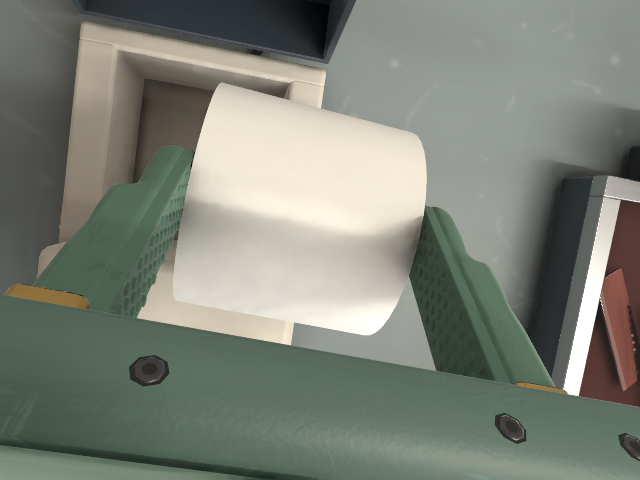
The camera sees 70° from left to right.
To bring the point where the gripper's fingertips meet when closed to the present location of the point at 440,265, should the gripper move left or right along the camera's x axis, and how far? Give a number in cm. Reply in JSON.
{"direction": "right", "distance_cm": 3.9}

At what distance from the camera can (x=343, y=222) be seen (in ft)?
0.470

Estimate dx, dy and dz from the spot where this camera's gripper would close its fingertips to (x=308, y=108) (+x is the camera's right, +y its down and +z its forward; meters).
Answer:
(0.001, -0.035, 0.010)

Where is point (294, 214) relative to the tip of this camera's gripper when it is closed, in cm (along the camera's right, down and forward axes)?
(-0.3, 0.4, -1.2)

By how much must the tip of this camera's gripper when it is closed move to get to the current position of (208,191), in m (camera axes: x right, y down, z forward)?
(-0.029, -0.002, -0.016)

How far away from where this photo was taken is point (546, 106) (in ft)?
1.184

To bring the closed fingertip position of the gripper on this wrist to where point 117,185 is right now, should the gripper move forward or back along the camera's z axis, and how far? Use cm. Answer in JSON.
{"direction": "back", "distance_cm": 4.0}

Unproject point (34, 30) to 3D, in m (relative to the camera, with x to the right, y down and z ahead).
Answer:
(-0.188, -0.138, 0.300)

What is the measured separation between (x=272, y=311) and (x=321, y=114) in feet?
0.235

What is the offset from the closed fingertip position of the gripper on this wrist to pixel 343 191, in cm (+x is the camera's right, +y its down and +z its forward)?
(1.2, -0.3, -0.9)

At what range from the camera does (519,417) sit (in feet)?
0.221

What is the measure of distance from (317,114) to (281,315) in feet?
0.237

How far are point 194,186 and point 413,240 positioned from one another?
0.070m

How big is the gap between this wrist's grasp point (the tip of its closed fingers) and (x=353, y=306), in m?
0.038

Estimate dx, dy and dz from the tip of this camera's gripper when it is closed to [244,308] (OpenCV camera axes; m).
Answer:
(-0.022, 0.036, 0.010)

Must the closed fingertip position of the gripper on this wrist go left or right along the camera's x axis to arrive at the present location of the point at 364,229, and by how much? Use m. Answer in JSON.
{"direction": "right", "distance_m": 0.019}

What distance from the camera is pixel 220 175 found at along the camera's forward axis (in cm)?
13.7

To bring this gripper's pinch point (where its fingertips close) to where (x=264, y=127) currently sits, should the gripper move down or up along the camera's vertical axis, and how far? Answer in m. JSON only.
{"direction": "up", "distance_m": 0.024}

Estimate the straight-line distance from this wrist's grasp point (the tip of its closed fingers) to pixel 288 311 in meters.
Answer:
0.039

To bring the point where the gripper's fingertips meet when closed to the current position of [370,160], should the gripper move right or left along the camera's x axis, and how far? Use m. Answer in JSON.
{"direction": "right", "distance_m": 0.021}
